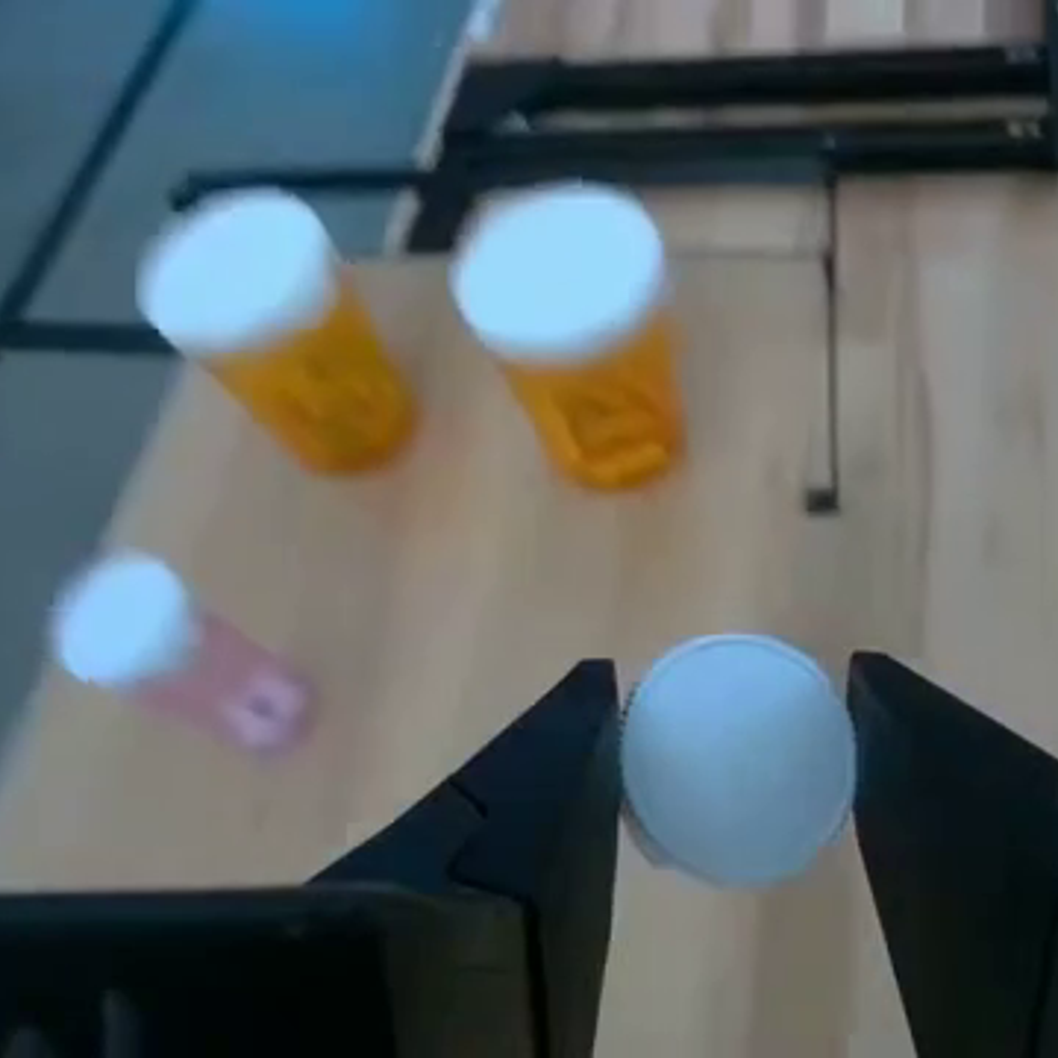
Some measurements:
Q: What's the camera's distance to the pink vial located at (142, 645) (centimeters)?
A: Around 18.2 cm.
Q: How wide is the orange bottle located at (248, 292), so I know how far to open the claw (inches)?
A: roughly 1.6 in
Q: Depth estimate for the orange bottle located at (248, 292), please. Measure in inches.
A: Estimated at 8.5 in.
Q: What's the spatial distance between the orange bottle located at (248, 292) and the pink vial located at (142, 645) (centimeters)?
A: Estimated: 8.3 cm.
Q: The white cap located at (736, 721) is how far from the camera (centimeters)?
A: 10.2 cm from the camera.
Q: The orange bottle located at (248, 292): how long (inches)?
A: Somewhere around 3.1 in.
